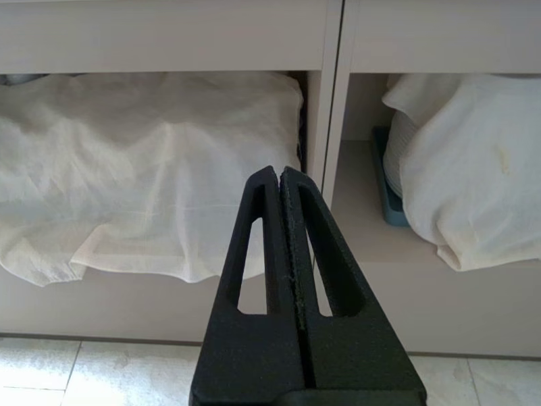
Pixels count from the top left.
Of pixel (244, 62) and pixel (234, 128), which one is farther from the camera? pixel (234, 128)
I want to know how far pixel (365, 216) is from the camera. Measure in mm. Number only. 879
If I drew a straight line from pixel (90, 368) to pixel (48, 352), how long would it be (mm)? Number only. 124
what depth is pixel (519, 308) at
Measure in mm. Number only. 918
